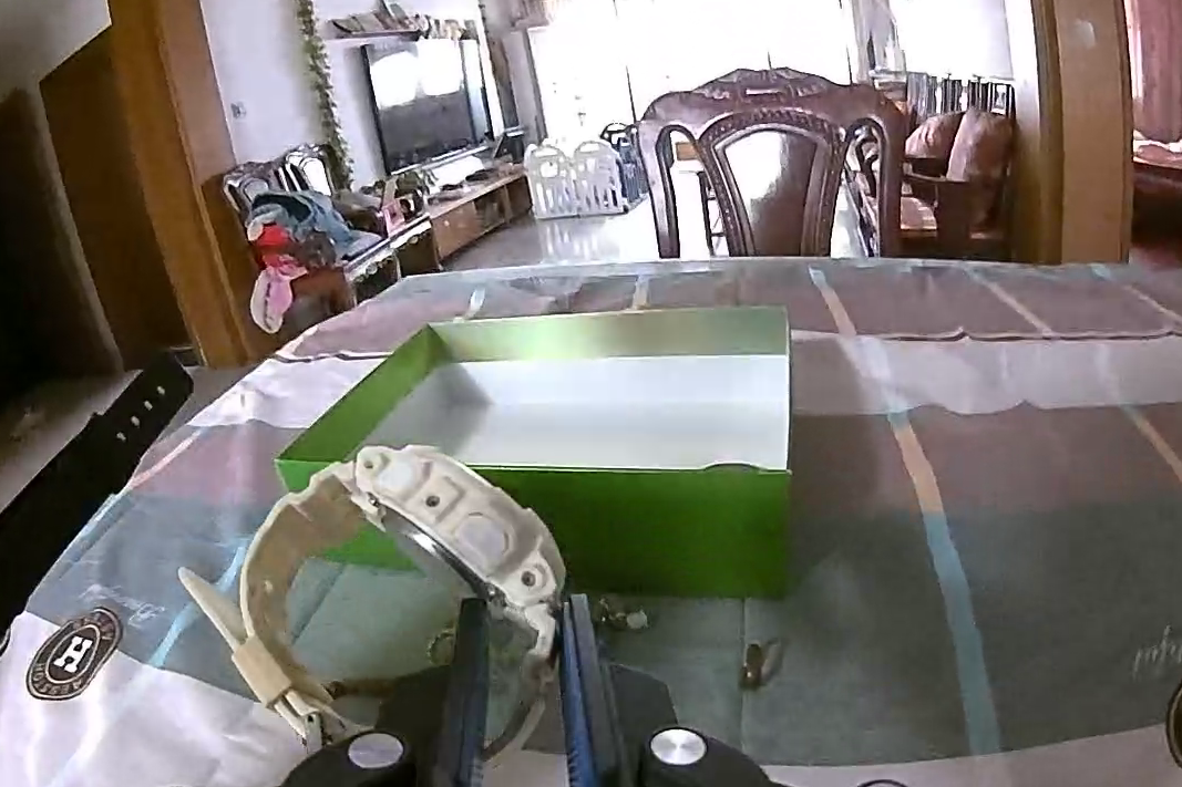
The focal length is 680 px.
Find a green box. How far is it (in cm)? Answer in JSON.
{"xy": [638, 427], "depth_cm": 47.3}
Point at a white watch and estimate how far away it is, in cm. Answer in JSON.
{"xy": [411, 492], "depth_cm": 12.4}
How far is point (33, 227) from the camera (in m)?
3.467
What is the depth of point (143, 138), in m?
2.782
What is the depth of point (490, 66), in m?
5.363
